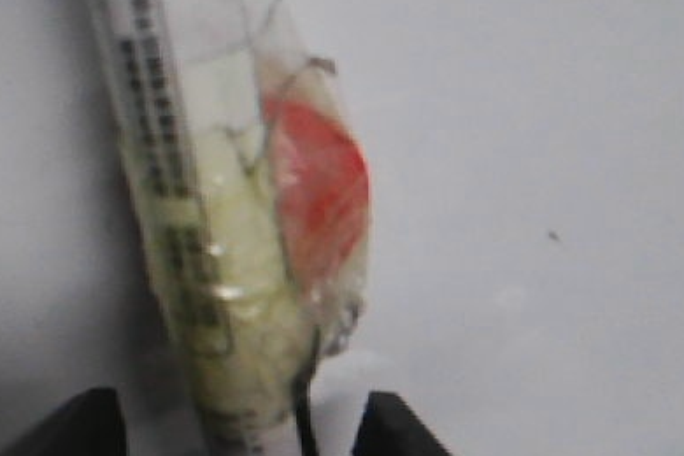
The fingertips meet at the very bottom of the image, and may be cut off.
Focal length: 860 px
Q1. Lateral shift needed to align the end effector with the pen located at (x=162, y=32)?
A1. 0.008 meters to the left

